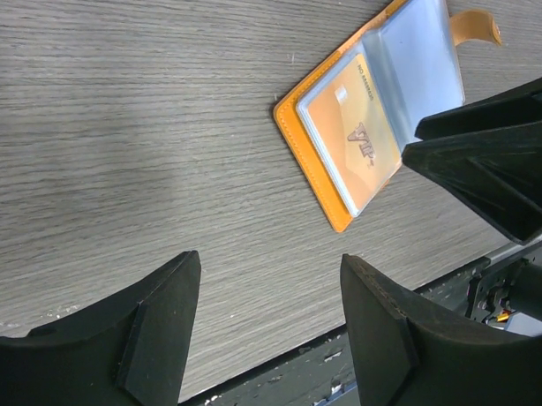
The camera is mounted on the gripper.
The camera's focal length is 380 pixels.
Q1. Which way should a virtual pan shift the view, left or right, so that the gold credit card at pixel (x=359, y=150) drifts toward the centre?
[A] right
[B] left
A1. A

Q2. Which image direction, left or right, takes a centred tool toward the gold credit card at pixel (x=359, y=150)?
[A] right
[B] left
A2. A

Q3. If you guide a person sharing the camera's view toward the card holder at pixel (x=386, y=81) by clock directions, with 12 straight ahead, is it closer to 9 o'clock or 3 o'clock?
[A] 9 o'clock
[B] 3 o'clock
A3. B

